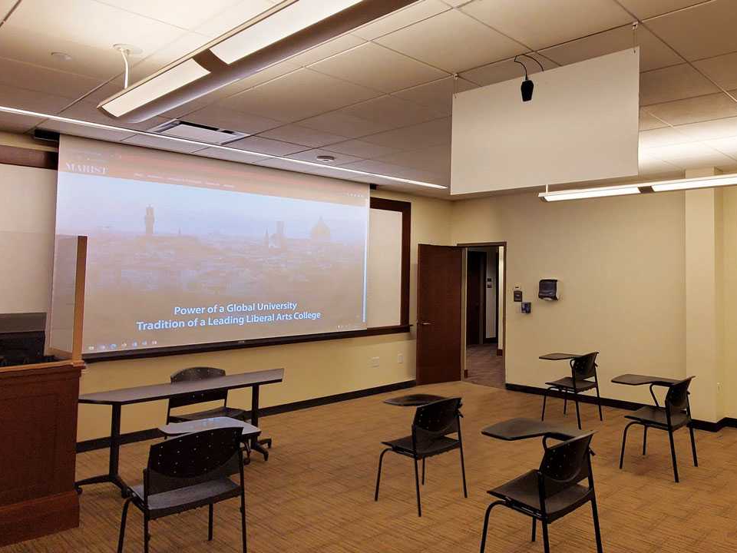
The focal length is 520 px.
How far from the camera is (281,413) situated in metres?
6.50

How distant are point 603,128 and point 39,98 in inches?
151

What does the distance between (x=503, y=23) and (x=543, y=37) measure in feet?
0.96

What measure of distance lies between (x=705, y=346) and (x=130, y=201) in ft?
21.0

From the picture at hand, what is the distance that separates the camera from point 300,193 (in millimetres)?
6658

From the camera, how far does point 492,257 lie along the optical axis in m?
13.3

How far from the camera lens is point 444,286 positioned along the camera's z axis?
8498mm

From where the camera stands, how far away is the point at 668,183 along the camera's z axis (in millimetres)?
4462

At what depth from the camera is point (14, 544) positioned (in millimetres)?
3249

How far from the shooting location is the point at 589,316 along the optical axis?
7190mm

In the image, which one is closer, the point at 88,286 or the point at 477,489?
the point at 477,489

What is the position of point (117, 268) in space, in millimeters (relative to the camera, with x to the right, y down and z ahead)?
(-2491, -79, 5233)

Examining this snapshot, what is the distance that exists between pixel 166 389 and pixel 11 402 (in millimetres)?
1064

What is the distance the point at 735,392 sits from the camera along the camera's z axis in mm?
6019

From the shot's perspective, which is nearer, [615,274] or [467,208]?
[615,274]

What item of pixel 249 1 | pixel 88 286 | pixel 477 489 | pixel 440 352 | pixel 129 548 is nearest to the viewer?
pixel 249 1

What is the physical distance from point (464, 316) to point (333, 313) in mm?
2861

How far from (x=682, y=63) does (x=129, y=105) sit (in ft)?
10.3

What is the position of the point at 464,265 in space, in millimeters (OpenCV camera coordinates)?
(1650, -189, 8937)

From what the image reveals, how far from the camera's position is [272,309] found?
6.45 meters

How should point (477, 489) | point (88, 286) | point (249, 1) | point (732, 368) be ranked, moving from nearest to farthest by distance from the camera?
point (249, 1) → point (477, 489) → point (88, 286) → point (732, 368)

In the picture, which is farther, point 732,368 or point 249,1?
point 732,368

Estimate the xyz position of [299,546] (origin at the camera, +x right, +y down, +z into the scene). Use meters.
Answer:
(-0.43, 1.67, 3.25)
